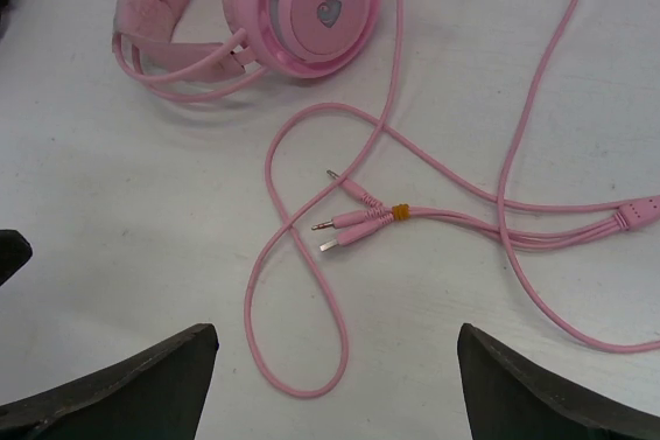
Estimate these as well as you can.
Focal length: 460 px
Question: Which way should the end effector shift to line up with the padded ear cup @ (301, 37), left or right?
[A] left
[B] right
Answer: [A] left

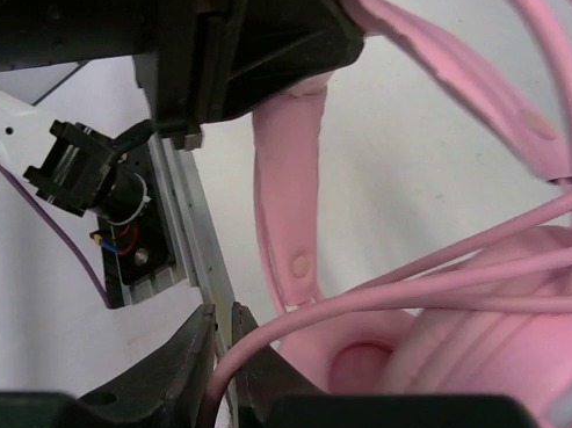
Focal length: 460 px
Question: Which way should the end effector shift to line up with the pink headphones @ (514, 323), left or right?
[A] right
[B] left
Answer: [A] right

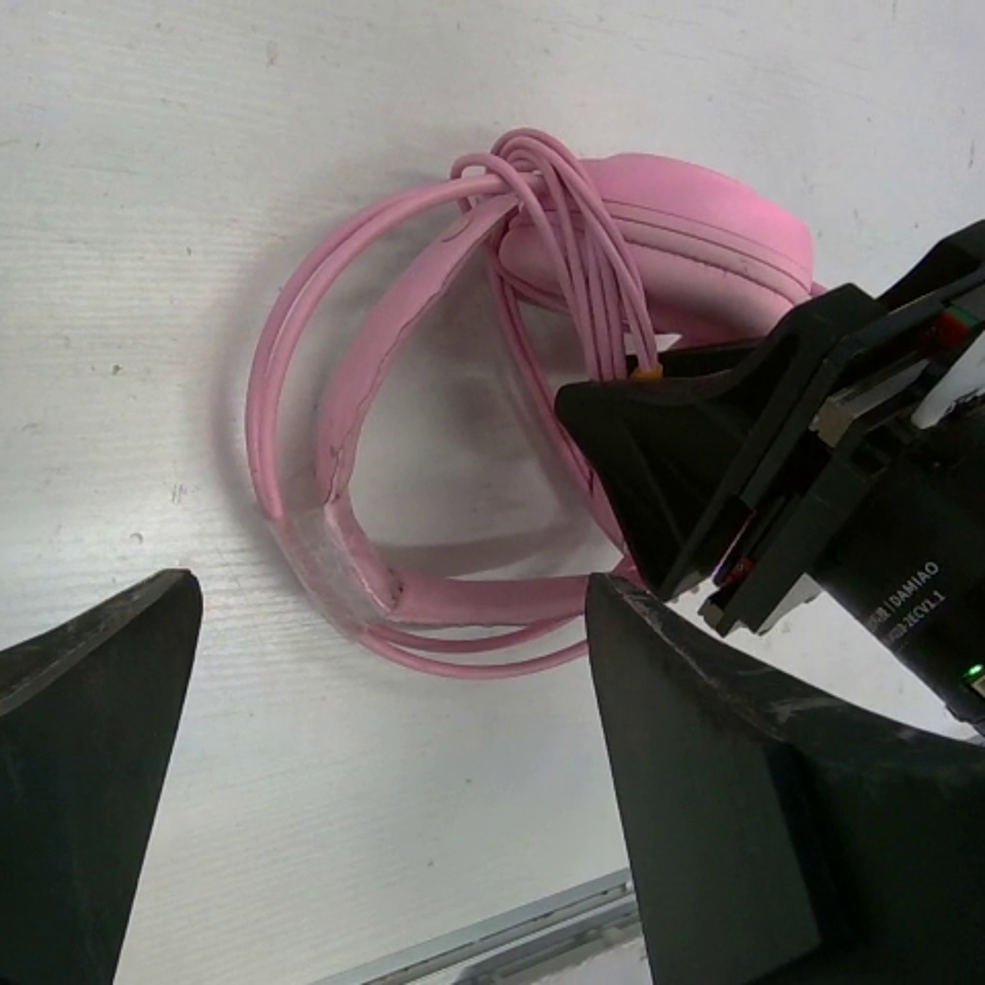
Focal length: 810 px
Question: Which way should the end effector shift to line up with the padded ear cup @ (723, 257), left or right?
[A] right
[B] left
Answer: [A] right

